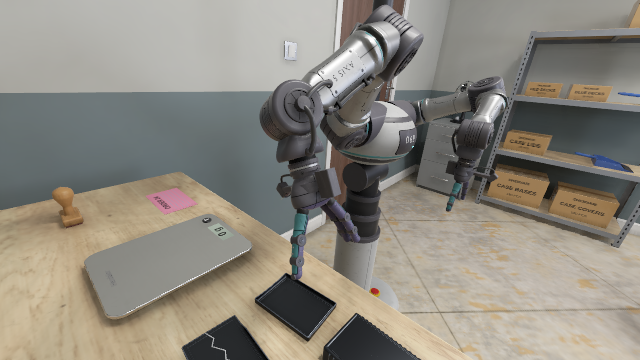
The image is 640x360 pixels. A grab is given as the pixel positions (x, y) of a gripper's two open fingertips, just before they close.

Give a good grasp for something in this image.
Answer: [[272, 325], [312, 285]]

